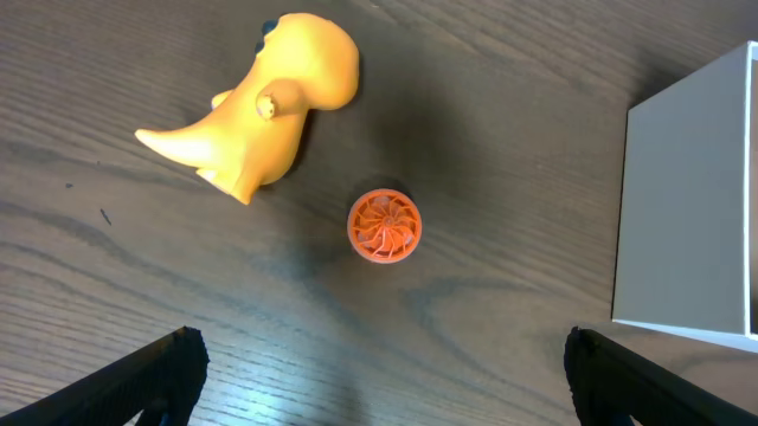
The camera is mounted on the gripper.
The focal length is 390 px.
Question: What's the orange disc's width? [centimetres]
Answer: 5.1cm

Question: Which one's nearer, the orange disc or the orange toy at (x=238, y=143)?
Answer: the orange toy

Question: Please determine how far apart the orange disc at (x=385, y=217) and the orange toy at (x=238, y=143) are. [centimetres]
Answer: 10.4cm

